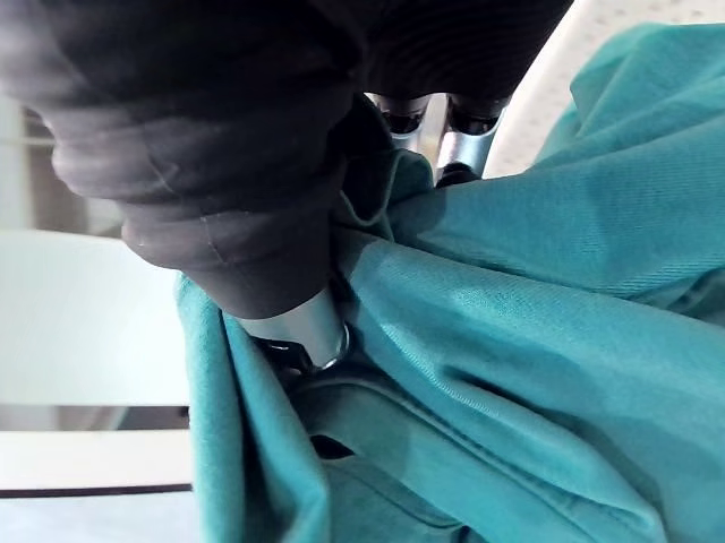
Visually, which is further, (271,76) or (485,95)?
(485,95)

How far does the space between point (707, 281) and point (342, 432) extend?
0.098 meters

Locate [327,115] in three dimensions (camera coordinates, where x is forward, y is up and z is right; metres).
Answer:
(0.064, 0.031, -0.004)

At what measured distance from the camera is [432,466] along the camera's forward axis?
0.096m

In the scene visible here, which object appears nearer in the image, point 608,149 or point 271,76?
point 271,76

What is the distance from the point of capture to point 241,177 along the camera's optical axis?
0.192 feet

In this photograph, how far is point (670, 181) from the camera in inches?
2.98

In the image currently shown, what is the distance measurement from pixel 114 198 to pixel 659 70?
0.482ft

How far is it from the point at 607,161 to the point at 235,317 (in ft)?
0.301

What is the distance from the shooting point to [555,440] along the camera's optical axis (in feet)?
0.301

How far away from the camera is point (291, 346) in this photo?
0.079 meters

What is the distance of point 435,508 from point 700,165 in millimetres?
116

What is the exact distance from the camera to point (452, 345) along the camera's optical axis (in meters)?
0.082

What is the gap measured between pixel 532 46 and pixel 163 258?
8.9 cm

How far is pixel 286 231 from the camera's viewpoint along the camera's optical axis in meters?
0.068

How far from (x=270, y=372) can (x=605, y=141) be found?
0.338 ft

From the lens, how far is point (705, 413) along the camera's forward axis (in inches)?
2.96

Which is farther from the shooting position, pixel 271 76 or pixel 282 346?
pixel 282 346

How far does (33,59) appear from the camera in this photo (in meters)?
0.042

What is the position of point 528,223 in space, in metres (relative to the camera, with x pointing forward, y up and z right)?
(0.083, 0.015, 0.043)

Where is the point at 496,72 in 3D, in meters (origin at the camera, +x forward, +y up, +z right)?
(0.085, 0.052, 0.036)
